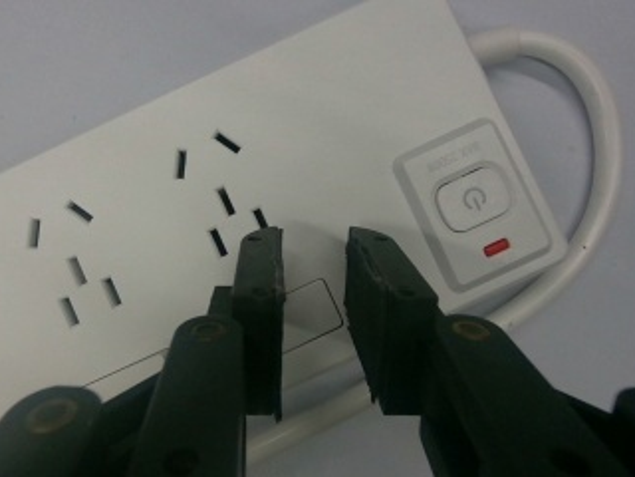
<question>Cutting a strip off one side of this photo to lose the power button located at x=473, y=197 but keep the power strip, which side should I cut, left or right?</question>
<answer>right</answer>
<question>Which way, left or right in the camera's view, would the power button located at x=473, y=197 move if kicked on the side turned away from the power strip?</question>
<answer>left</answer>
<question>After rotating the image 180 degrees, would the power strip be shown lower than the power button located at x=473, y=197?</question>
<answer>no</answer>
